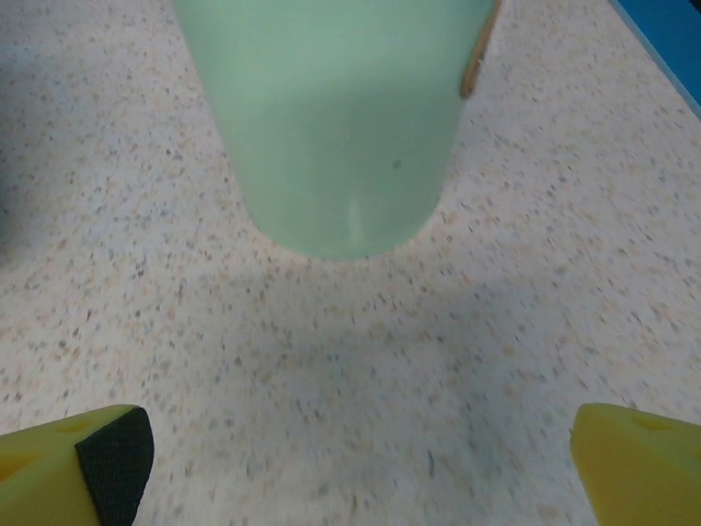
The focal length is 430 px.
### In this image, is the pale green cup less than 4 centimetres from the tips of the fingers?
no

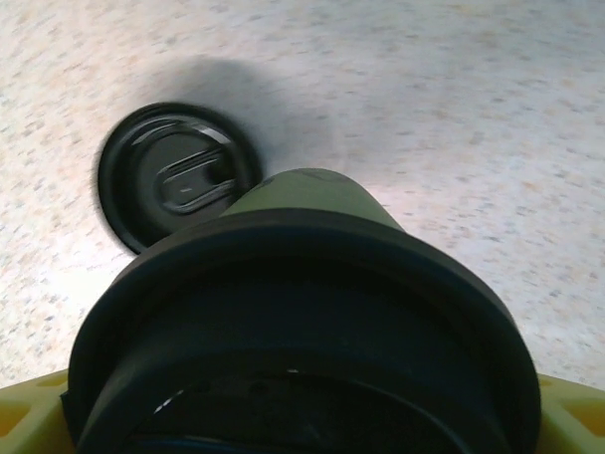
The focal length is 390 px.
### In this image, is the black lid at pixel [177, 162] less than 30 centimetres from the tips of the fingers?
yes

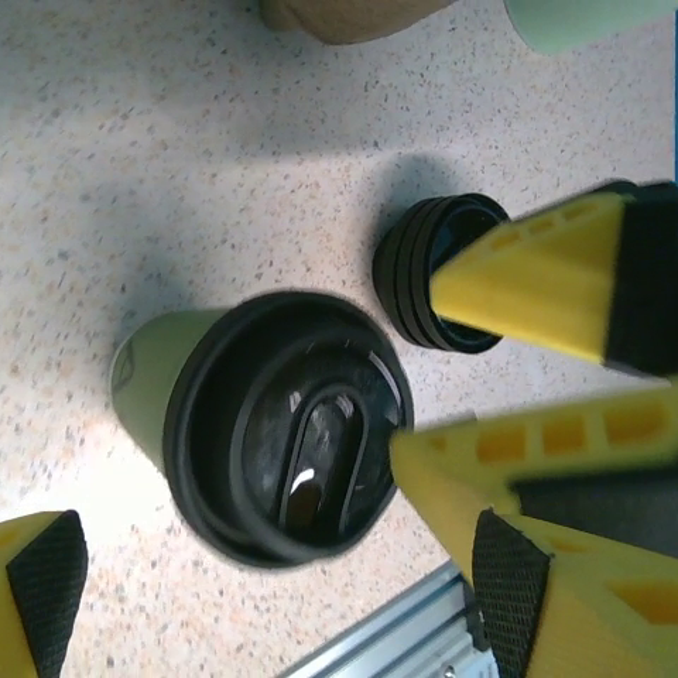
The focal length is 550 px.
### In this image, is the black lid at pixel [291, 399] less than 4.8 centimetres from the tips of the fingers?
no

